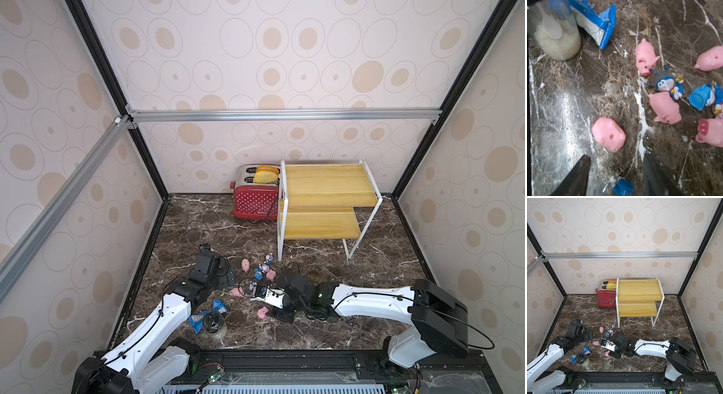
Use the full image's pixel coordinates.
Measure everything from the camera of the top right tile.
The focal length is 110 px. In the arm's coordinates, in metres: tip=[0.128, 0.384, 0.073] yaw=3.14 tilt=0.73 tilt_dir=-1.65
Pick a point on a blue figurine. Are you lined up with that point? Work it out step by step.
Blue figurine: at (623, 188)
Spot straight below the gripper: (615, 151)
Offset right in the image ≈ 0.010 m
Offset up in the image ≈ -0.038 m
Image right, in the arm's axes = (cos(yaw), sin(yaw)) = (cos(3.14), sin(3.14)) = (-1.000, 0.002)
Image up, in the arm's axes = (-sin(yaw), cos(yaw)) = (-0.002, -1.000)
Move = offset right * image right + offset up * image up = 0.010 * (-1.000, 0.002) + (-0.038) * (-0.002, -1.000) = (-0.010, 0.038) m
Target = tip + move = (0.128, 0.384) + (-0.010, 0.038) = (0.118, 0.422) m
Distance to move = sqrt((-0.010)^2 + 0.038^2) = 0.039 m
Lined up (within 0.02 m)? 0.039 >= 0.02, so no
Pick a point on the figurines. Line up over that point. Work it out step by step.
Figurines: at (665, 83)
Spot straight below the gripper: (615, 151)
Offset right in the image ≈ 0.068 m
Offset up in the image ≈ 0.082 m
Image right, in the arm's axes = (cos(yaw), sin(yaw)) = (cos(3.14), sin(3.14)) = (-1.000, 0.002)
Image up, in the arm's axes = (-sin(yaw), cos(yaw)) = (-0.002, -1.000)
Move = offset right * image right + offset up * image up = 0.068 * (-1.000, 0.002) + 0.082 * (-0.002, -1.000) = (-0.068, -0.082) m
Target = tip + move = (0.128, 0.384) + (-0.068, -0.082) = (0.060, 0.302) m
Distance to move = sqrt((-0.068)^2 + (-0.082)^2) = 0.107 m
Lined up to begin with (within 0.02 m)? 0.107 >= 0.02, so no
